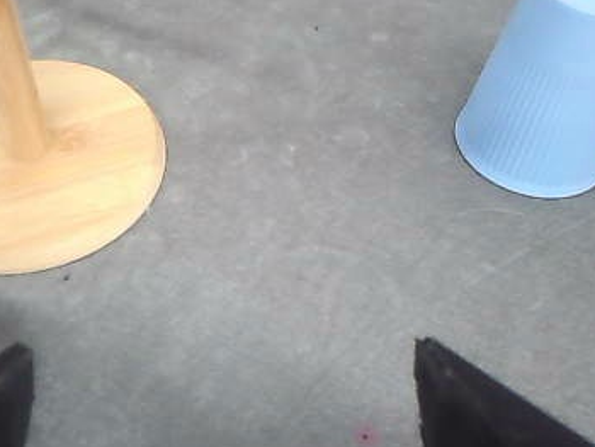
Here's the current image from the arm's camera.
(1) What is the Euclidean distance between the surface at (75,299) and the surface at (556,333)?
Solution: about 225 mm
(2) Does the surface at (556,333) fall at a range of less than 700 mm from the camera?
Solution: yes
(3) Distance of the surface at (75,299) from the lens?
Solution: about 362 mm
(4) How far does the camera sit from the surface at (53,345)?
Solution: about 346 mm
(5) The surface at (490,345) — depth?
Solution: about 367 mm
